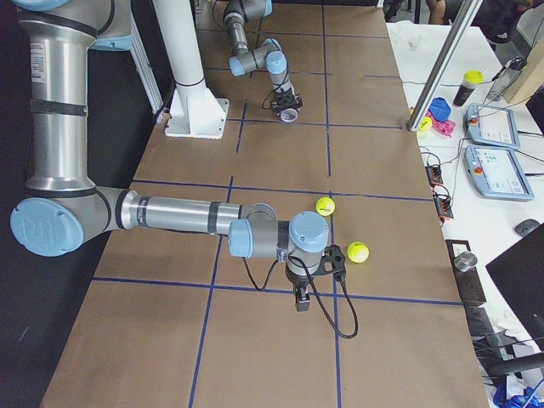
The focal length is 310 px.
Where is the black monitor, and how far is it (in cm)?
(517, 275), 89.6 cm
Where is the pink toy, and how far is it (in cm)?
(446, 127), 157.1 cm
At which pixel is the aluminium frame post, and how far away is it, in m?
(441, 69), 1.178 m
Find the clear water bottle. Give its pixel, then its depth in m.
(509, 75), 1.647 m
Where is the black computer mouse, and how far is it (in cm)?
(523, 227), 125.2 cm
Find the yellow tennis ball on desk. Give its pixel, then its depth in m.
(427, 123), 1.548 m
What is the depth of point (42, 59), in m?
0.531
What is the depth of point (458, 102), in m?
1.699
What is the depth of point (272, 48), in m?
1.265
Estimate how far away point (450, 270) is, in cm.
105.5
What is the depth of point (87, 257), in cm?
116.6
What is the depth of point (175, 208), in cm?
72.5
